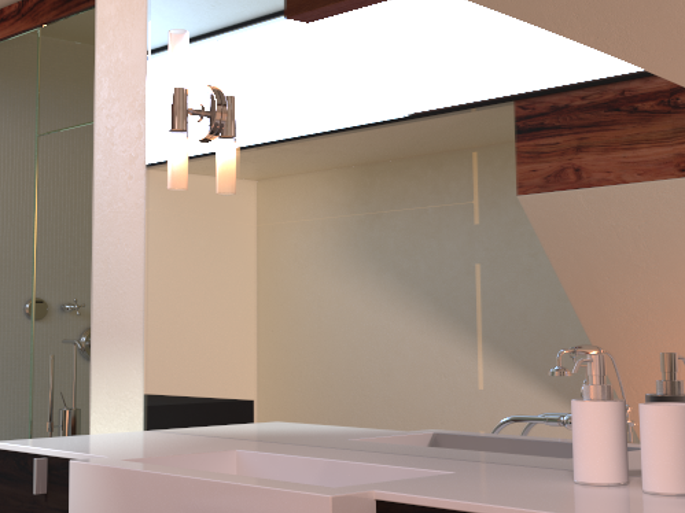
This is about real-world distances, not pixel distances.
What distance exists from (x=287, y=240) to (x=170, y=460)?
48 centimetres

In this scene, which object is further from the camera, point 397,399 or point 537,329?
point 397,399

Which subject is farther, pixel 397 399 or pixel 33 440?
pixel 33 440

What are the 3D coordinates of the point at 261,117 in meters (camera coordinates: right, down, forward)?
(-0.16, -0.27, 2.37)

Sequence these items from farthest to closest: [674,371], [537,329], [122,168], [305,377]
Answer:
[122,168], [305,377], [537,329], [674,371]

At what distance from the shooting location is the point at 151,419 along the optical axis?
8.49 ft

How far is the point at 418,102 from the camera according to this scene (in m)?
2.08

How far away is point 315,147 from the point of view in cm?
226

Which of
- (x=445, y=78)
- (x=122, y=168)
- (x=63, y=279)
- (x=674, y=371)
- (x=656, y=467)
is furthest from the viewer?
(x=63, y=279)

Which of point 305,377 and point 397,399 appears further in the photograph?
point 305,377

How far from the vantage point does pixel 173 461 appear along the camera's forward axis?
207 cm

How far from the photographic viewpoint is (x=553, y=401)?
1.85 metres

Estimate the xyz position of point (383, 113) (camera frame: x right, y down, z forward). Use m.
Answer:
(0.07, -0.25, 2.13)

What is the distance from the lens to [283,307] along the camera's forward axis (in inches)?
90.4

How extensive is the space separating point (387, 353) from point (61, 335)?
9.87ft

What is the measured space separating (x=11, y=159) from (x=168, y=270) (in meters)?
2.90

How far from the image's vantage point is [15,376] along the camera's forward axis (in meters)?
5.09

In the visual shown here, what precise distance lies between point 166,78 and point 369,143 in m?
0.66

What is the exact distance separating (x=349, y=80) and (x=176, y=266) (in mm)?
604

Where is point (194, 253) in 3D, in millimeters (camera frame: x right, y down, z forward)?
(-306, -7, 2502)

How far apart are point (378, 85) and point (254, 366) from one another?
0.60 meters

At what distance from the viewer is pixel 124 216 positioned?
272 centimetres

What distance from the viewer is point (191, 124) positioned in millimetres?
2512
